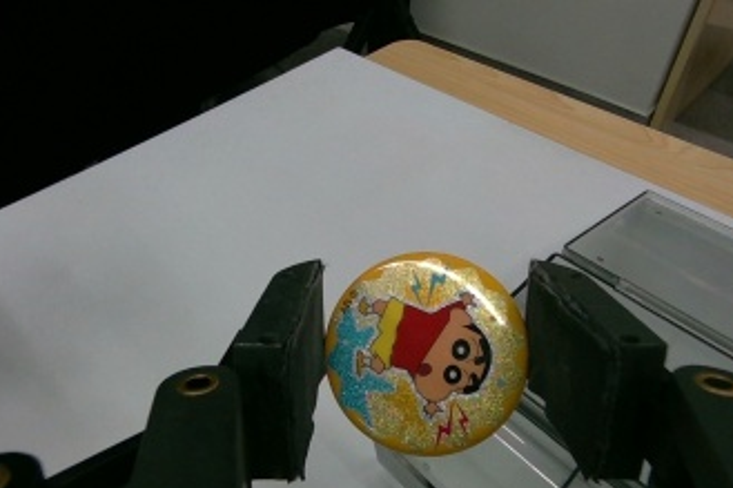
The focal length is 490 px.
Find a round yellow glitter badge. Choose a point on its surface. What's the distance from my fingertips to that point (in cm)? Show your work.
Where the fingertips would meet: pixel (420, 295), depth ~ 11.2 cm
Round yellow glitter badge: pixel (426, 339), depth ~ 9.1 cm
Ahead = object depth - fingertip depth = 9.1 - 11.2 = -2.1 cm
Right of the fingertips ~ -0.1 cm
Down from the fingertips ~ 0.7 cm
Total distance = sqrt(ahead**2 + right**2 + down**2) = sqrt((-2.1)**2 + (-0.1)**2 + 0.7**2) = 2.2 cm
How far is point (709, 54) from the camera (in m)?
1.346
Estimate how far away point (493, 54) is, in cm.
147.0
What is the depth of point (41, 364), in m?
0.254
